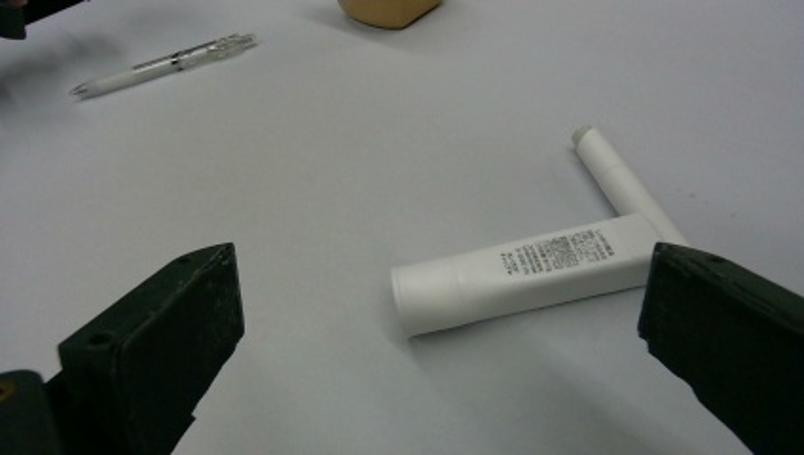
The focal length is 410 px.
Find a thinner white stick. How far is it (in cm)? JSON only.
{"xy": [622, 179], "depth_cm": 16.2}
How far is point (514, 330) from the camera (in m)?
0.141
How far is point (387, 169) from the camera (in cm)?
20.4
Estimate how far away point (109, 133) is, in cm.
28.1
